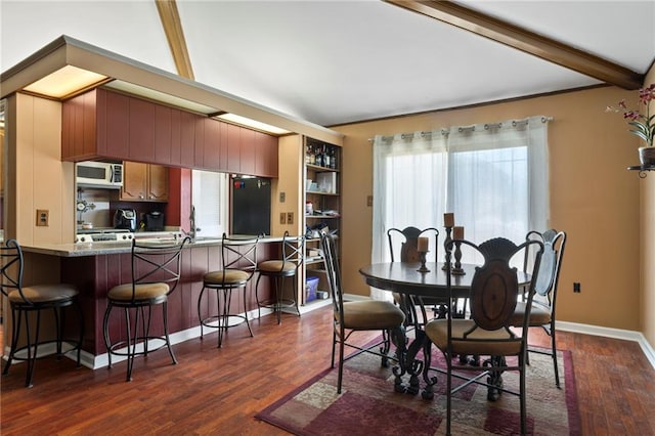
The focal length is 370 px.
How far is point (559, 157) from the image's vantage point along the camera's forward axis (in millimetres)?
3848

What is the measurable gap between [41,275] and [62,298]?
0.65 metres

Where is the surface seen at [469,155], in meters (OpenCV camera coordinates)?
(1.63, -0.72, 4.25)

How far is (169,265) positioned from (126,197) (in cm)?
268

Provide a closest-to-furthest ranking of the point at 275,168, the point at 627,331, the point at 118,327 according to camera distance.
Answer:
the point at 118,327 → the point at 627,331 → the point at 275,168

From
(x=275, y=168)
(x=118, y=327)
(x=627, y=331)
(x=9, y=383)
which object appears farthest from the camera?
(x=275, y=168)

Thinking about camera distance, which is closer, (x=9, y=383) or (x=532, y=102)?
(x=9, y=383)

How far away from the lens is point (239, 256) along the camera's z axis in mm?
3977

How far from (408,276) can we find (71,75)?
2.78m

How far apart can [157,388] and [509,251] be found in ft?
7.68

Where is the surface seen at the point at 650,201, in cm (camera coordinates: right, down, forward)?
(272, -14, 311)

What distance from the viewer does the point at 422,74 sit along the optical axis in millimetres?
4000

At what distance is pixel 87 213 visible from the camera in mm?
5242

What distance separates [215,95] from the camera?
3.44 metres

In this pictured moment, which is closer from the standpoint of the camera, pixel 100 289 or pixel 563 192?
pixel 100 289

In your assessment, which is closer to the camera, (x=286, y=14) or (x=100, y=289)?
(x=100, y=289)

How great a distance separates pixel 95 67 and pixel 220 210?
3.83 meters

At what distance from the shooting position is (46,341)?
9.83 feet

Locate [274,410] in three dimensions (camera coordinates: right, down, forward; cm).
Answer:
(-31, 113, 217)

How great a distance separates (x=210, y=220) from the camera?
20.0ft

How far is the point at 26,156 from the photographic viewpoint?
9.57ft

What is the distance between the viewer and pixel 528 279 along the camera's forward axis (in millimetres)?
2350

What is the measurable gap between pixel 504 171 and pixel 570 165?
24.4 inches
